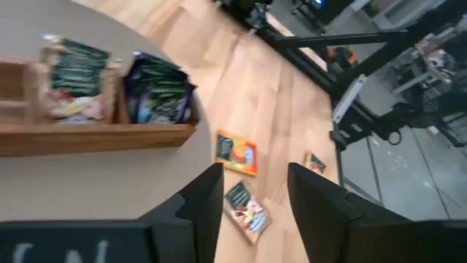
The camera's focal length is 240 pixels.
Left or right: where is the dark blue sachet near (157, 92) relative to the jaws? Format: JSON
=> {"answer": "left"}
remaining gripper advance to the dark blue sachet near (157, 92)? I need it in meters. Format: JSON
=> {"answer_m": 0.172}
